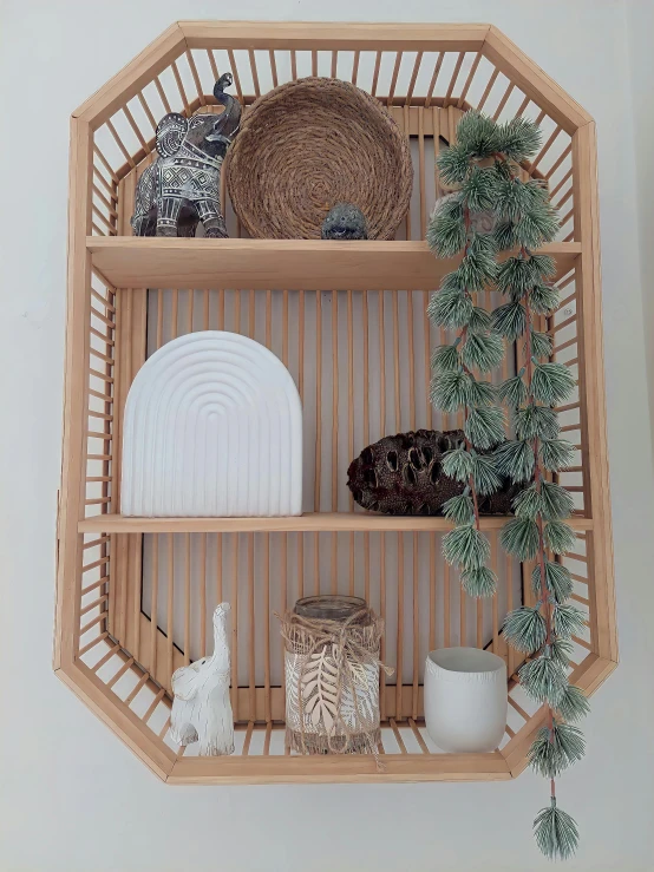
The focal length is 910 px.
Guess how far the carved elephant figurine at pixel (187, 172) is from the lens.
Around 0.842 m.
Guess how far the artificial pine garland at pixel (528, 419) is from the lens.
Around 0.781 m.
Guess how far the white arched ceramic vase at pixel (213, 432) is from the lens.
Around 0.863 m.
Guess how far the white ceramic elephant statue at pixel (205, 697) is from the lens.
Around 0.807 m.
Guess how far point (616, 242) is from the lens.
Around 1.007 m.
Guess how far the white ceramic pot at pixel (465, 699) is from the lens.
Around 0.807 m.
